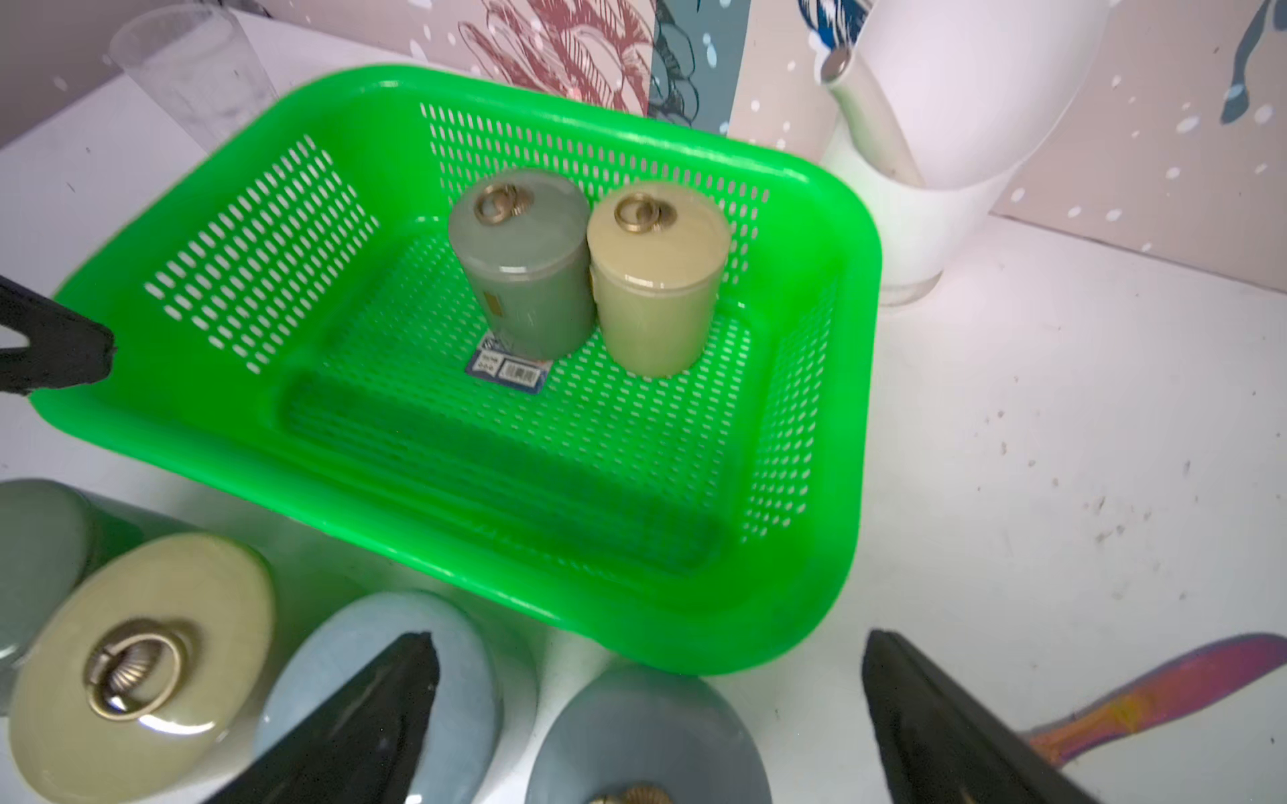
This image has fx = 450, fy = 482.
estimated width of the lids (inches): 3.1
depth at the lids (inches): 9.6
